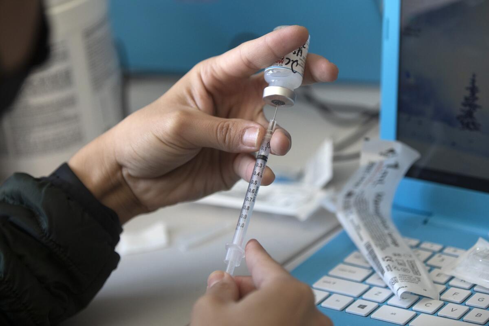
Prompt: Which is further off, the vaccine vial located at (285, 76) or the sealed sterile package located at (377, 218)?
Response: The sealed sterile package sits farther back.

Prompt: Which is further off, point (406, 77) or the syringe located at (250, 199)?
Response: Point (406, 77) sits farther back.

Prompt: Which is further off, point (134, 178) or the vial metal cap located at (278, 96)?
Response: Point (134, 178) sits farther back.

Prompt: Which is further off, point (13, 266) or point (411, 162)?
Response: Point (411, 162) sits farther back.

